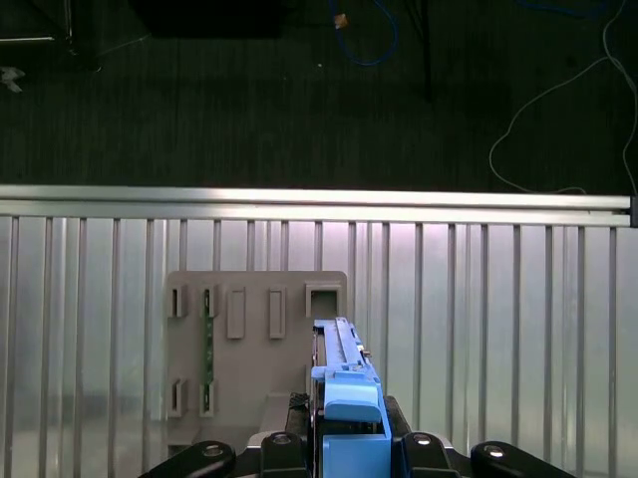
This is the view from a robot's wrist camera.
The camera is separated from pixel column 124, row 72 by 128.6 centimetres.
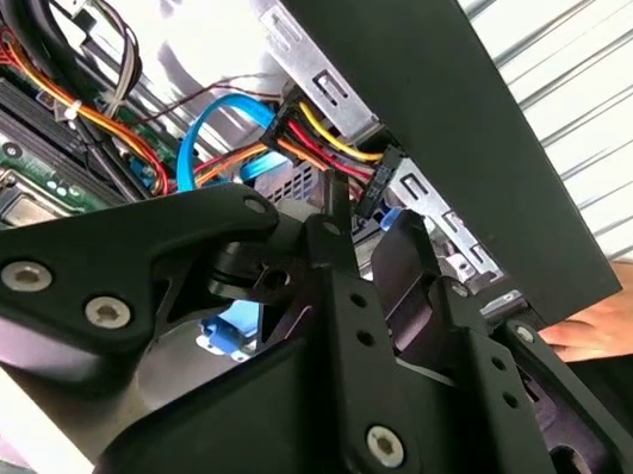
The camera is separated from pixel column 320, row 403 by 7.4 centimetres.
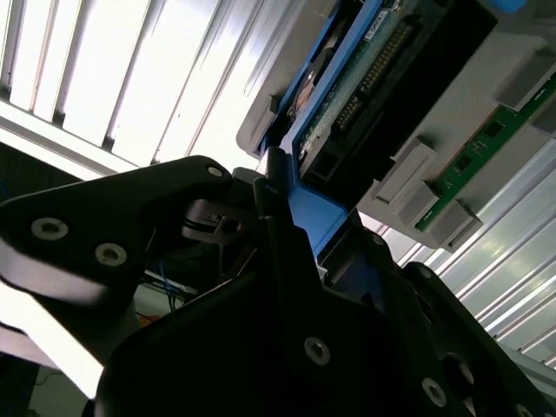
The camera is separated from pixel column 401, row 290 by 9.4 centimetres.
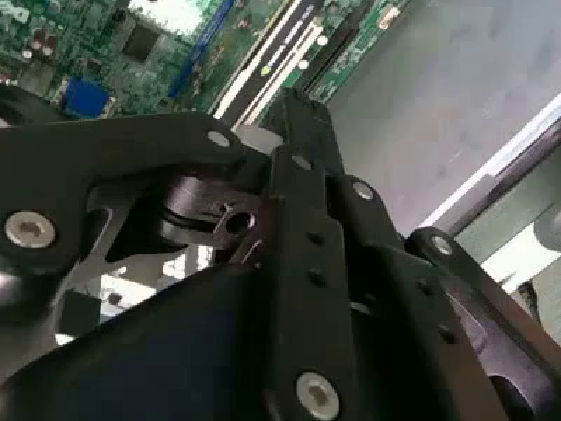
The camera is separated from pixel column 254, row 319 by 7.9 centimetres.
